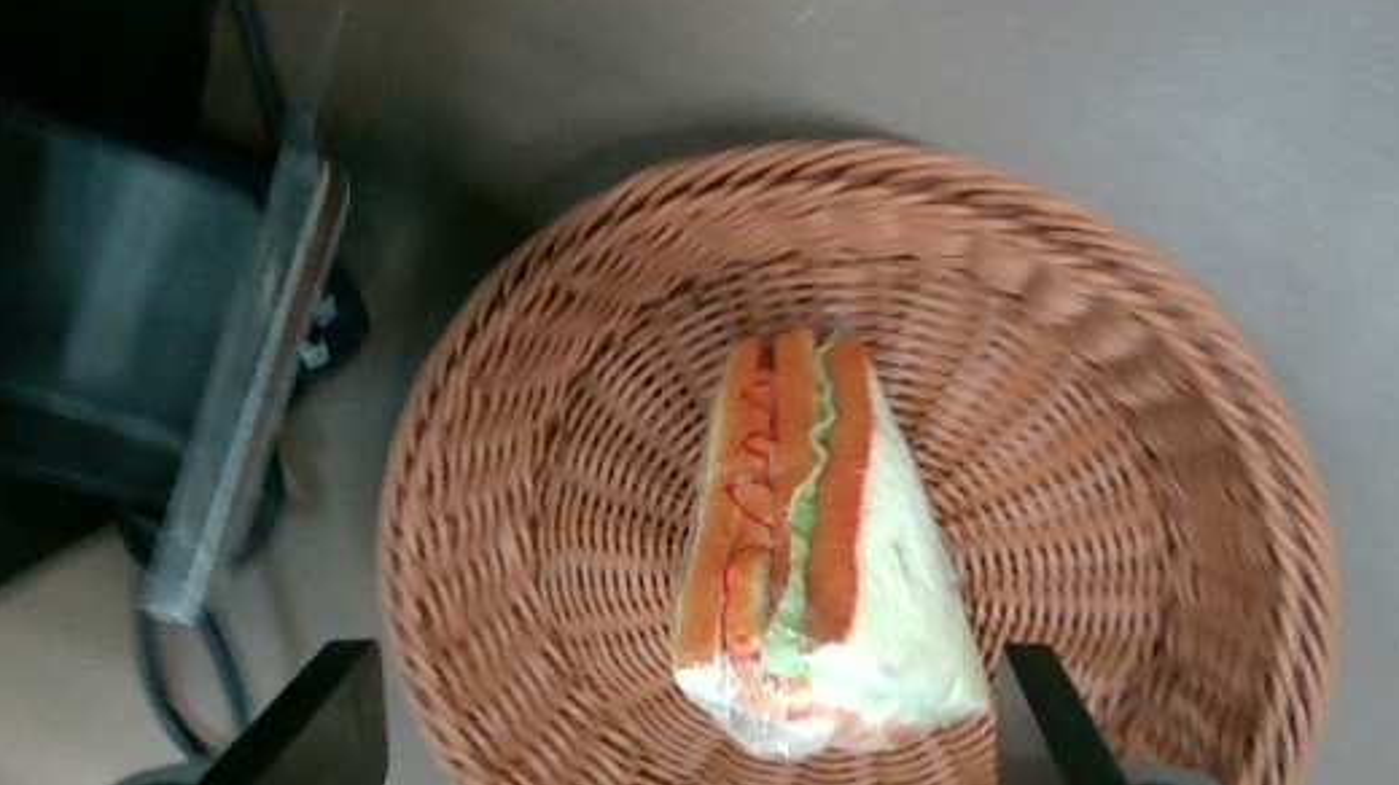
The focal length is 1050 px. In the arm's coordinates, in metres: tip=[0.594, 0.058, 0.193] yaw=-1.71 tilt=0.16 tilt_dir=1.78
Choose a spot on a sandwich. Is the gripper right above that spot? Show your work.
Sandwich: at (819, 619)
Going straight down, the gripper lands at: (802, 411)
Error right in the picture ≈ 0.011 m
Error up in the picture ≈ -0.031 m
Picture right, in the arm's axes = (cos(yaw), sin(yaw)) = (cos(-1.71), sin(-1.71)) = (-0.139, -0.990)
Picture up, in the arm's axes = (-sin(yaw), cos(yaw)) = (0.990, -0.139)
Move = error right * picture right + error up * picture up = 0.011 * (-0.139, -0.990) + (-0.031) * (0.990, -0.139) = (-0.032, -0.007) m
Goal = tip + move = (0.594, 0.058) + (-0.032, -0.007) = (0.562, 0.051) m
Length of the move = sqrt((-0.032)^2 + (-0.007)^2) = 0.033 m
Lined up (within 0.02 m)? 0.033 >= 0.02, so no
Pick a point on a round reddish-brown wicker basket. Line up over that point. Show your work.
Round reddish-brown wicker basket: at (1112, 461)
Going straight down, the gripper lands at: (802, 411)
Error right in the picture ≈ 0.094 m
Error up in the picture ≈ -0.029 m
Picture right, in the arm's axes = (cos(yaw), sin(yaw)) = (cos(-1.71), sin(-1.71)) = (-0.139, -0.990)
Picture up, in the arm's axes = (-sin(yaw), cos(yaw)) = (0.990, -0.139)
Move = error right * picture right + error up * picture up = 0.094 * (-0.139, -0.990) + (-0.029) * (0.990, -0.139) = (-0.042, -0.089) m
Goal = tip + move = (0.594, 0.058) + (-0.042, -0.089) = (0.552, -0.031) m
Length of the move = sqrt((-0.042)^2 + (-0.089)^2) = 0.098 m
Already lined up (within 0.02 m)? 0.098 >= 0.02, so no
